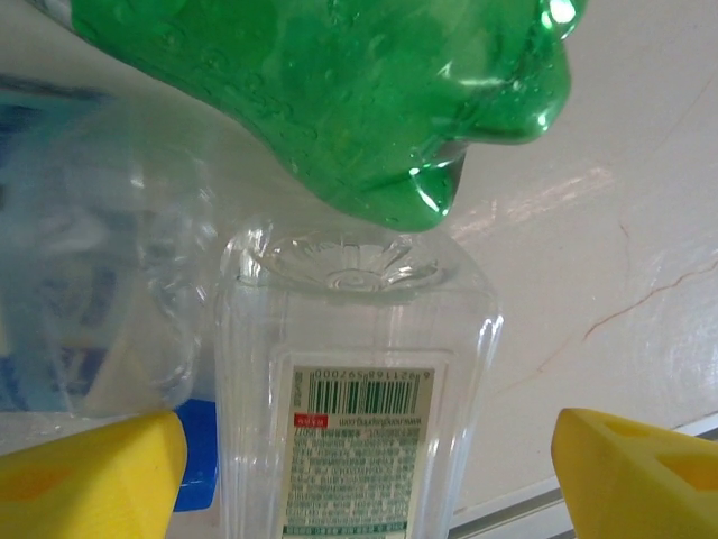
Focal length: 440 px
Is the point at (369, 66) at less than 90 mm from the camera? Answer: yes
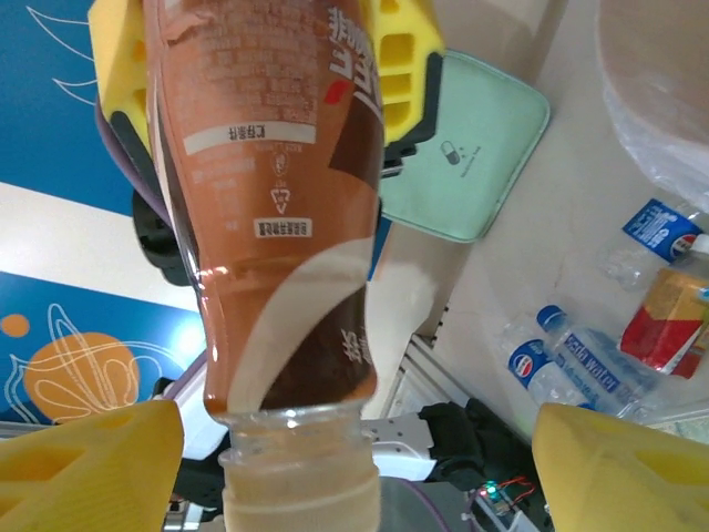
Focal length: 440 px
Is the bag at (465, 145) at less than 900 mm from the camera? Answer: yes
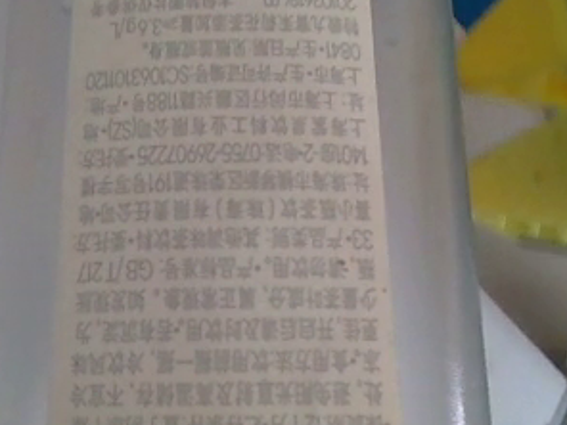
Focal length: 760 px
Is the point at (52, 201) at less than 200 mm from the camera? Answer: yes
